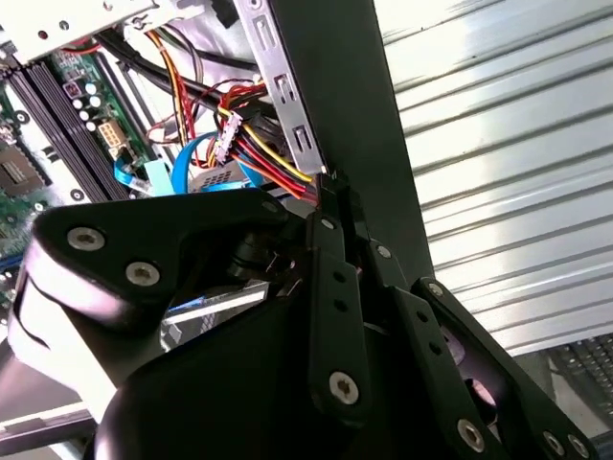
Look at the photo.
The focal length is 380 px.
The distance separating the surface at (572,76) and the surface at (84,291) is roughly 15 inches.
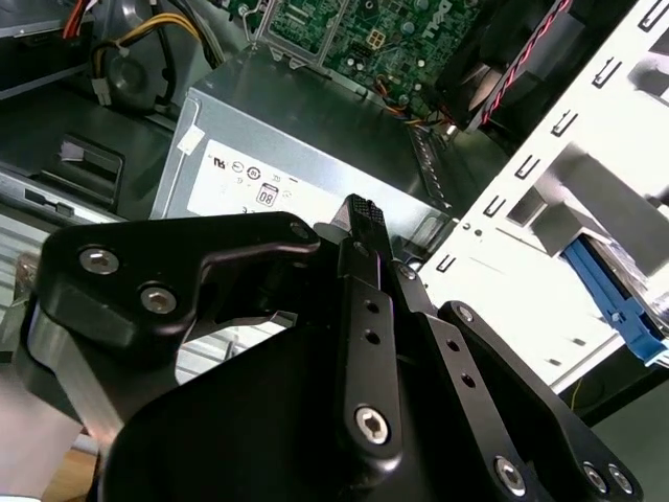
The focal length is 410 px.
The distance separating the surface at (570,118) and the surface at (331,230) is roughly 4 inches.
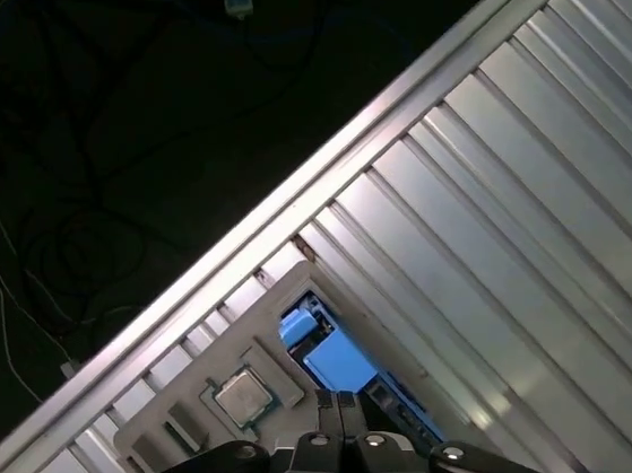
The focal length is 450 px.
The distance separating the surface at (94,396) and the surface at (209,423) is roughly 4 inches.
